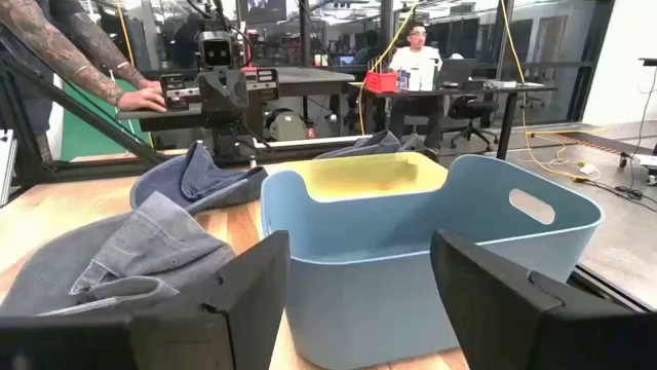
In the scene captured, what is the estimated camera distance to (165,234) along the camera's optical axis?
15.82 inches

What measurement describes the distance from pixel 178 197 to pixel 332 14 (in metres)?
3.33

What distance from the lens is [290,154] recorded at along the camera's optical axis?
2.564 ft

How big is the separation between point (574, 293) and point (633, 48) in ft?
17.55

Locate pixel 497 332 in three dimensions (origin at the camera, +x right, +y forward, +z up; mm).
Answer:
(36, 72, -32)

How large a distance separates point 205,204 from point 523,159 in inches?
142.44

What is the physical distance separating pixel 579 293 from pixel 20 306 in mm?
442

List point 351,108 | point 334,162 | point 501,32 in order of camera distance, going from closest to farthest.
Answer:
point 334,162, point 351,108, point 501,32

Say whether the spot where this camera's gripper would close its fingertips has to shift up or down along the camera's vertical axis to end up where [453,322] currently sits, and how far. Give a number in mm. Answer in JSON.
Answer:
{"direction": "down", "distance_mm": 19}

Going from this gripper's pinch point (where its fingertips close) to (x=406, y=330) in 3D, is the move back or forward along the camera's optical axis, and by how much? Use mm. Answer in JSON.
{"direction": "forward", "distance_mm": 138}

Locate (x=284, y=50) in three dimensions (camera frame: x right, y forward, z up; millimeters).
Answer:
(-434, 2899, 1178)

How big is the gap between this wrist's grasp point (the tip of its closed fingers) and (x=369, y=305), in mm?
130

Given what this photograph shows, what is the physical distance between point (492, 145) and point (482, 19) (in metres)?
1.42

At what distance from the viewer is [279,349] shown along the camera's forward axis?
28.4 centimetres

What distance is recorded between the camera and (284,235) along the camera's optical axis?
10.0cm

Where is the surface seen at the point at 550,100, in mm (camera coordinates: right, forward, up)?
(2954, 4503, 1167)

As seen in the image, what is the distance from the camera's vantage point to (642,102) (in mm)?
3742

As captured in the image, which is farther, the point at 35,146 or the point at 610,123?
the point at 610,123

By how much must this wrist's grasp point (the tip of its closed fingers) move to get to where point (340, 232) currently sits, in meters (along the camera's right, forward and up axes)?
(-0.004, 0.287, -0.037)

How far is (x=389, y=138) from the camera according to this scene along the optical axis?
598 millimetres

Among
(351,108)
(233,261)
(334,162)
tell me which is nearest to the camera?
(233,261)

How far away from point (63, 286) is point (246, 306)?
387 mm

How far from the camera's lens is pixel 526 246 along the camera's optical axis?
228mm

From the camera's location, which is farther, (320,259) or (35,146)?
(35,146)

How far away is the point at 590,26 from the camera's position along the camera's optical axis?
4.27 meters

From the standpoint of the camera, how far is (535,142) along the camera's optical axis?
4007 millimetres

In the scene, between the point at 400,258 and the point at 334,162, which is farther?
the point at 334,162
